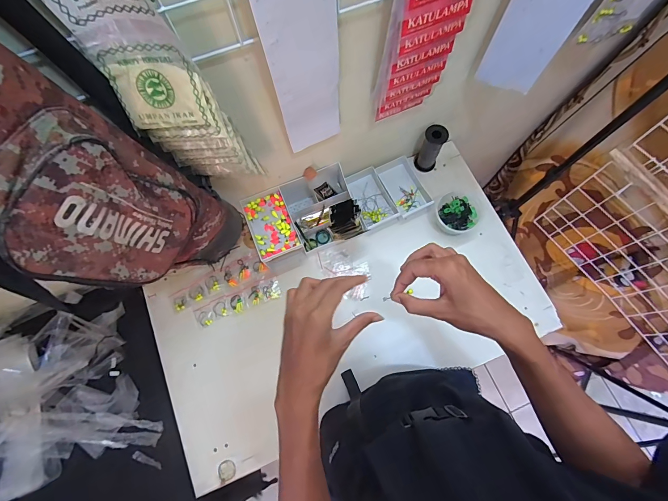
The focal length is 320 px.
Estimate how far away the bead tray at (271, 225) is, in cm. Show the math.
Opposite edges: (257, 194), (283, 255)
True size ≈ 13.8 cm
Apparent size = sqrt((283 - 257)^2 + (255 - 194)^2) = 66 px
Distance from the camera = focal length * true size / apparent size = 320 * 13.8 / 66 = 66.9 cm
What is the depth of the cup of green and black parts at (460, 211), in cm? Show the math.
Opposite edges: (436, 213), (477, 213)
True size ≈ 9.4 cm
Apparent size = 477 - 436 = 41 px
Distance from the camera = focal length * true size / apparent size = 320 * 9.4 / 41 = 73.4 cm
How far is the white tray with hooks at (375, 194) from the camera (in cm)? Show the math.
Opposite edges: (360, 171), (382, 224)
True size ≈ 13.8 cm
Apparent size = sqrt((382 - 360)^2 + (224 - 171)^2) = 57 px
Distance from the camera = focal length * true size / apparent size = 320 * 13.8 / 57 = 77.5 cm
